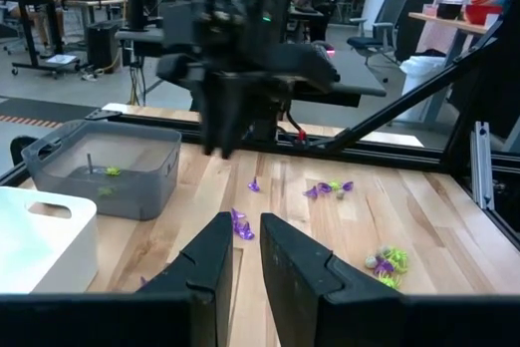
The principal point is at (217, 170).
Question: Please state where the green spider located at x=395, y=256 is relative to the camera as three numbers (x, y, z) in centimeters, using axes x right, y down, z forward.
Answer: (21.7, 10.5, 39.1)

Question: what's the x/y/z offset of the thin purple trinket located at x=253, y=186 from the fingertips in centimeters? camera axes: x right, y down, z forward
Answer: (4.8, 0.8, 41.9)

